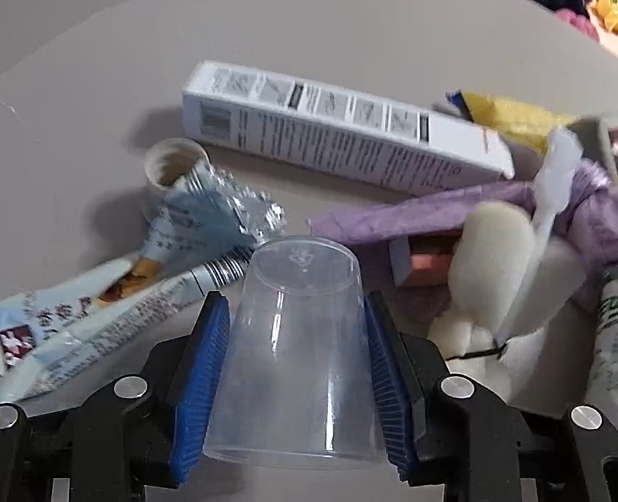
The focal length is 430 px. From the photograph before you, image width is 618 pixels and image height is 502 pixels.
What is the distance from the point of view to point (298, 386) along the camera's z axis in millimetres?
94

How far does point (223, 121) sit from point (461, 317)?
12.2 centimetres

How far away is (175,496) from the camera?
118 millimetres

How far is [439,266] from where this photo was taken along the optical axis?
0.492 feet

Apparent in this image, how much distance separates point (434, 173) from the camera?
0.18m

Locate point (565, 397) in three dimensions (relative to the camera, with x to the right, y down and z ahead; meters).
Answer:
(0.106, 0.063, 0.151)

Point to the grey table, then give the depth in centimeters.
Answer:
(28,155), 17.1 centimeters

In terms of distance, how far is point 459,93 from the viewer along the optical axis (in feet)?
0.71

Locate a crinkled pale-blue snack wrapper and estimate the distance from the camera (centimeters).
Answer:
[70, 331], 12.4 centimeters

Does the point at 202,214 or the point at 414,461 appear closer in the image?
the point at 414,461

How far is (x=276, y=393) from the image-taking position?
3.67 inches

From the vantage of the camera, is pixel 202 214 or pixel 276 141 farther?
pixel 276 141

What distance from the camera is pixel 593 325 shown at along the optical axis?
0.555ft

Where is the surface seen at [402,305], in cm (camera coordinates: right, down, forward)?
(3.6, 2.1, 16.3)

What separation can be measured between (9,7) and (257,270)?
0.21m

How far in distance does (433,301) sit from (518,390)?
0.05m

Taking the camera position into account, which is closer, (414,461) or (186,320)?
(414,461)

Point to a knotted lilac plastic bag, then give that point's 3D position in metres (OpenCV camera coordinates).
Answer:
[606, 226], at (0.096, -0.005, 0.117)

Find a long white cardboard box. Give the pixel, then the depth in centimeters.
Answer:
[338, 131], 17.1 centimeters

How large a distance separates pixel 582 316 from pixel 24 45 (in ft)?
1.10

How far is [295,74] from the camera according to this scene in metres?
0.22

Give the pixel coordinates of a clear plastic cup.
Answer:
[295, 359]
